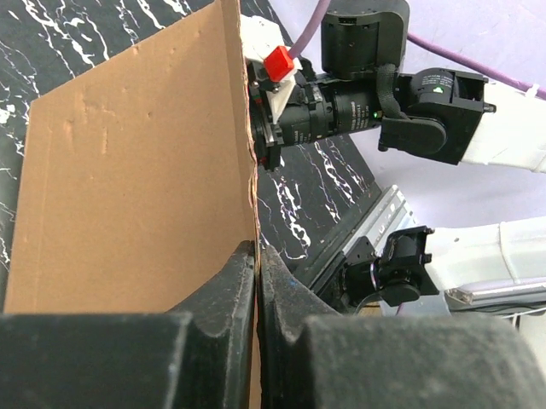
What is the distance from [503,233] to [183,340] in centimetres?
45.6

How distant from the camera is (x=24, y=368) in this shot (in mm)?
30

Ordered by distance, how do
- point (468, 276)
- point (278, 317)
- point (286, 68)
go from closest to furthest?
point (278, 317)
point (286, 68)
point (468, 276)

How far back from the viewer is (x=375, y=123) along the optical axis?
0.348m

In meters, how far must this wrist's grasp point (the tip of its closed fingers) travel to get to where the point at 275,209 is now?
0.377

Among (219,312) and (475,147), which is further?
(475,147)

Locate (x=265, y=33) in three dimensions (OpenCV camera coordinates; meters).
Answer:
(-0.005, -0.124, 0.268)

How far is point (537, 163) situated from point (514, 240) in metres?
0.114

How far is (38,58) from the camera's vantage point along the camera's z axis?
36.6cm

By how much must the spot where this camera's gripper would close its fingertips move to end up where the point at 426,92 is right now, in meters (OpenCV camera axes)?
(0.135, -0.113, 0.164)

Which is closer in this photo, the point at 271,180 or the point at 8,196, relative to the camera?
the point at 8,196

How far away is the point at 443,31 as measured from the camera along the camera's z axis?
60.6cm

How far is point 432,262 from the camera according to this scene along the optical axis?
0.443 meters

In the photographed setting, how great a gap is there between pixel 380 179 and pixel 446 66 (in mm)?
241

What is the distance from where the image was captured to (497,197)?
0.679m

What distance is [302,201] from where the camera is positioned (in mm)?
571

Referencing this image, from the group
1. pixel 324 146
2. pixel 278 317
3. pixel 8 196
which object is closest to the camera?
pixel 278 317

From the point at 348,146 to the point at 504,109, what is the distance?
41.9cm

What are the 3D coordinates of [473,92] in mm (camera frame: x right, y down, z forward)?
(170, -95, 316)

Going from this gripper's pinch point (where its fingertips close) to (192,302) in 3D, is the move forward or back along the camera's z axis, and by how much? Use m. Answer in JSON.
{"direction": "back", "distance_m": 0.063}

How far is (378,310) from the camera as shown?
61.3cm

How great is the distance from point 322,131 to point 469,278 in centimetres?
25.8

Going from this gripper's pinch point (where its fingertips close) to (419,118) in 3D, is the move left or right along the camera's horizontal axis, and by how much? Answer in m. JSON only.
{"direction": "right", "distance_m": 0.129}

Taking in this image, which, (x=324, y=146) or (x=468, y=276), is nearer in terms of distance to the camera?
(x=468, y=276)

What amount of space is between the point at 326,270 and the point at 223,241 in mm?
437

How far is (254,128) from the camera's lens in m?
0.309

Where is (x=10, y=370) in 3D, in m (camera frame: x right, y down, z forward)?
(-0.022, 0.014, 0.030)
